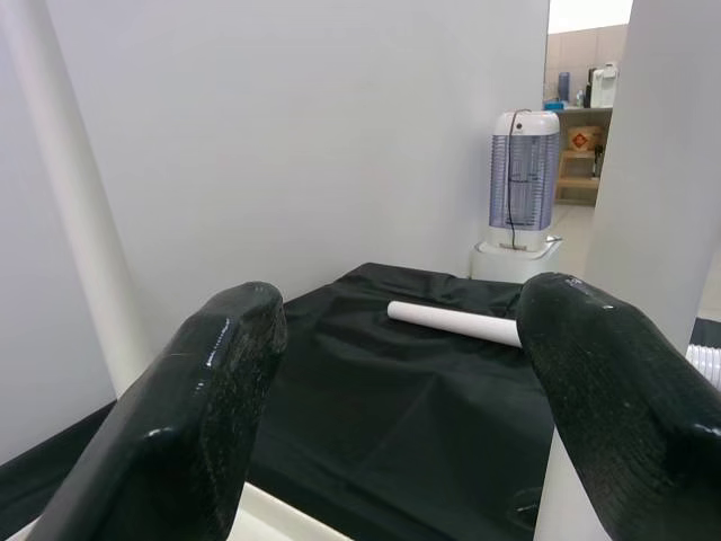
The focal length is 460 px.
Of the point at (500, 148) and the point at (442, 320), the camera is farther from the point at (500, 148).
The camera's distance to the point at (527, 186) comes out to 1287 millimetres.
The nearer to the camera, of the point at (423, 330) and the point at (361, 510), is the point at (361, 510).
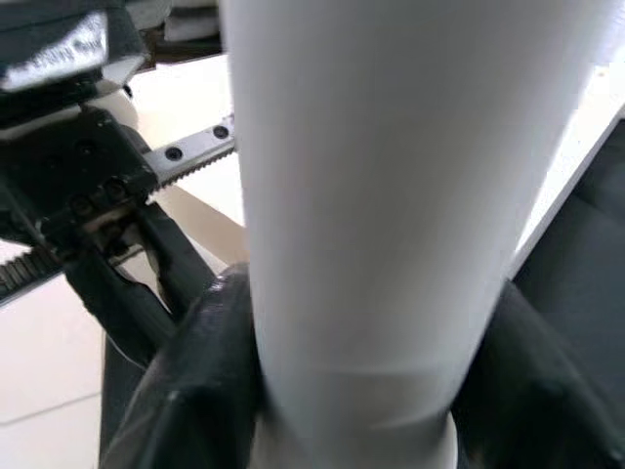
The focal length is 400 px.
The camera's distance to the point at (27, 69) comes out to 78 millimetres.
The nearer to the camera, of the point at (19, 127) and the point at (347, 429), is the point at (347, 429).
